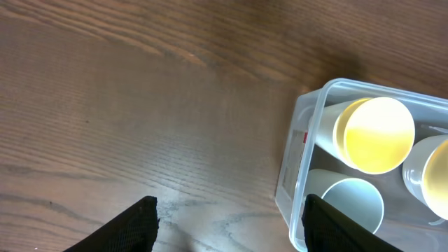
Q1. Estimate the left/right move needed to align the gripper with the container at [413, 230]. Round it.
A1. The lateral shift required before the jaws line up with the container at [413, 230] is 30 centimetres to the right.

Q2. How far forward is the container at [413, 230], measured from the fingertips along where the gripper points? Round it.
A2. The along-axis distance from the fingertips to the container at [413, 230] works out to 18 centimetres.

